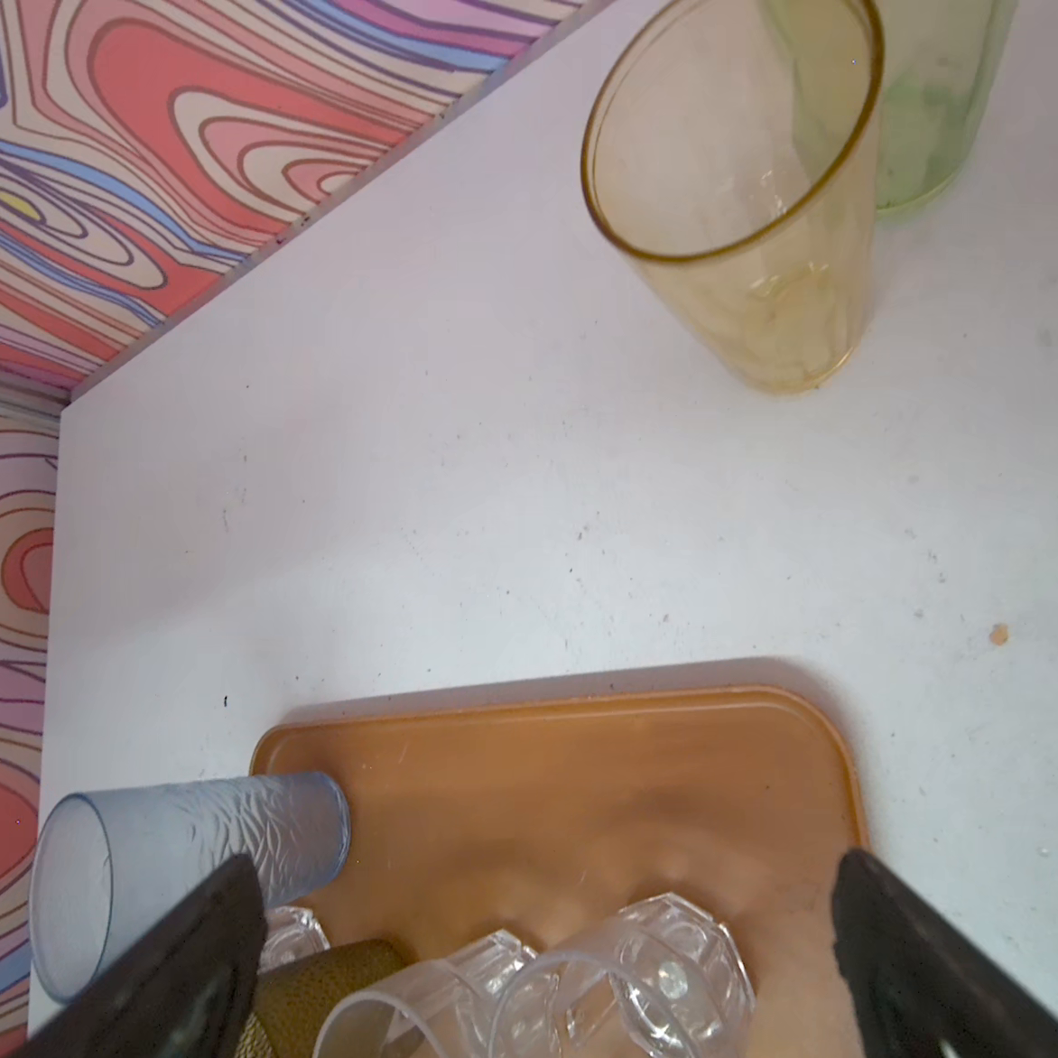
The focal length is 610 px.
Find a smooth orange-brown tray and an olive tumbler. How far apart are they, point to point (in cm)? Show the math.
Smooth orange-brown tray: at (533, 814), depth ~ 31.6 cm
Olive tumbler: at (749, 254), depth ~ 16.3 cm
Difference across the image ~ 21.5 cm
Depth difference = 31.6 - 16.3 = 15.3 cm
Distance = sqrt(difference across the image**2 + depth difference**2) = sqrt(21.5**2 + 15.3**2) = 26.4 cm
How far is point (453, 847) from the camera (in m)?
0.339
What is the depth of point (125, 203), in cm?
50.9
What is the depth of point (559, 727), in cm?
31.6
